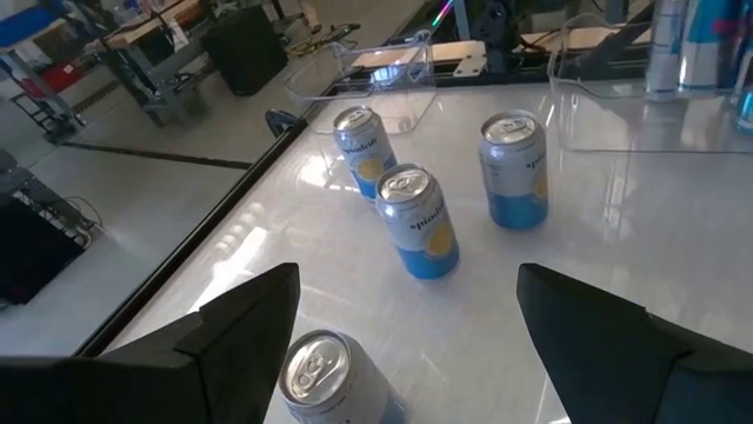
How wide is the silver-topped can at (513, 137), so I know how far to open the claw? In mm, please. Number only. 61
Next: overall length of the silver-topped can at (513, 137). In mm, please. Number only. 129
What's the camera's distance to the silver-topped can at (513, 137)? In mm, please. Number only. 359
